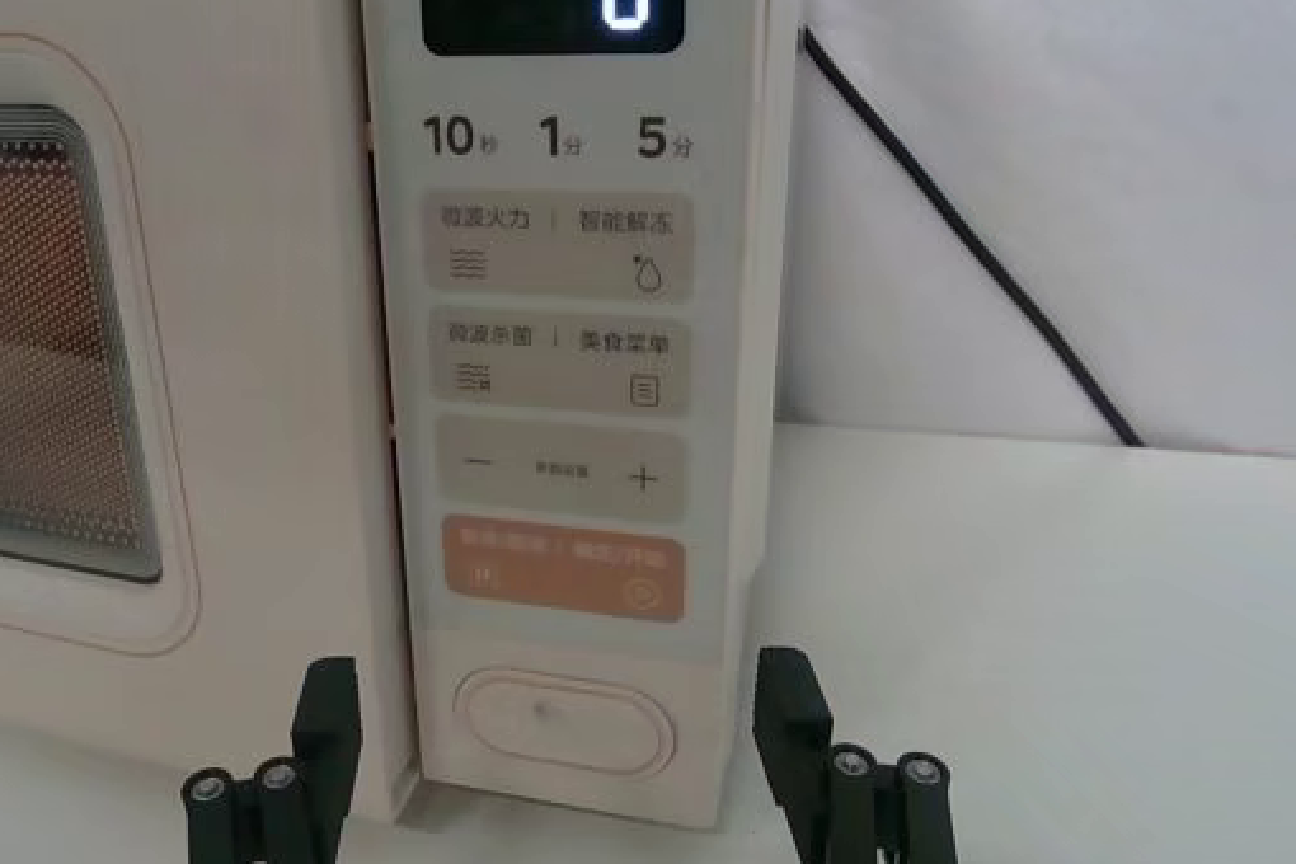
Q1. Report the depth value at the wide cream button @ (575, 735). Tell me briefly.
A1. Looks like 25.5 centimeters.

Q2. how long is the thing, the wide cream button @ (575, 735)
Tell me briefly.
A2. around 5.6 centimeters

